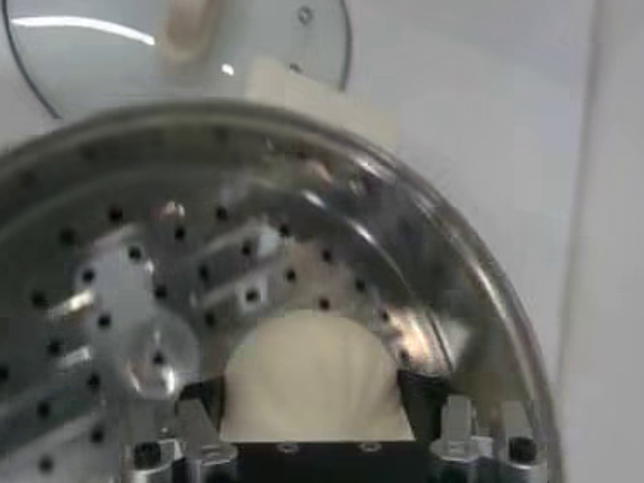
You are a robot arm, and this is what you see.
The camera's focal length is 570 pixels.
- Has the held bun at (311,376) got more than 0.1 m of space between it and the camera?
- yes
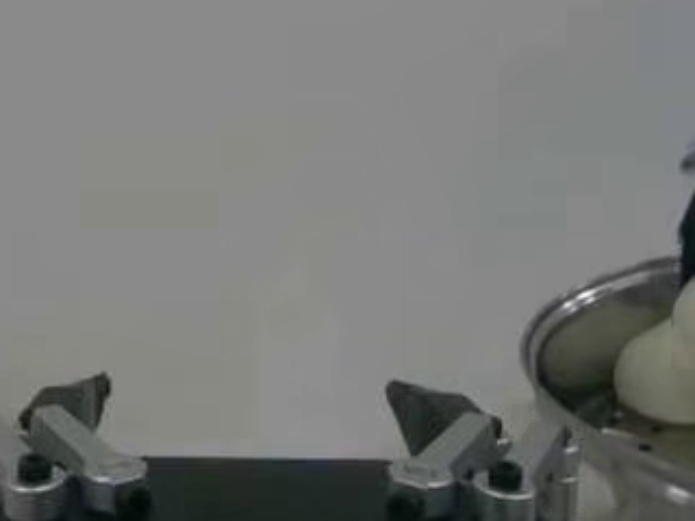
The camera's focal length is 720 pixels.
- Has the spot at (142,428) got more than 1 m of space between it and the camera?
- no
